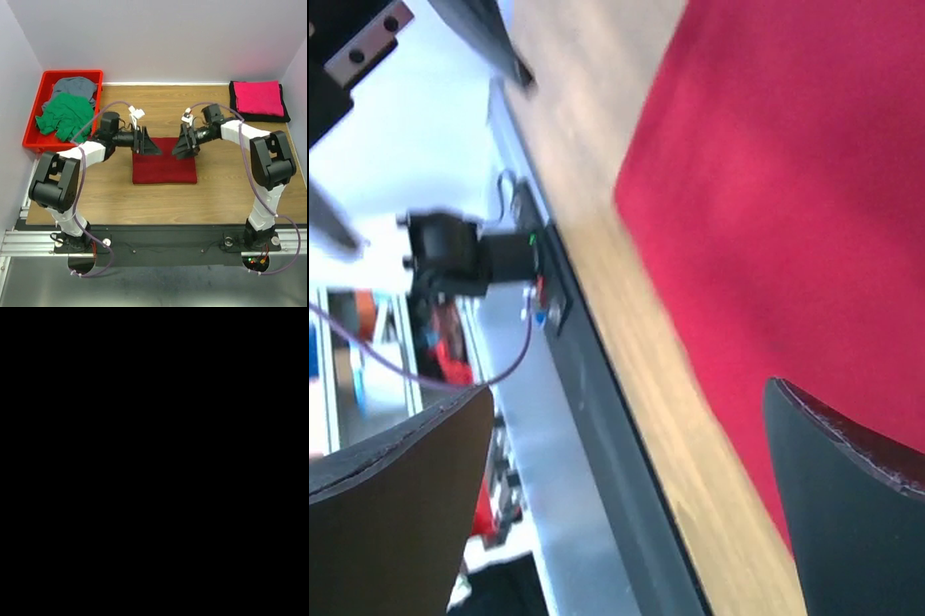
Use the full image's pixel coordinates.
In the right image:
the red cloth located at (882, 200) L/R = Right
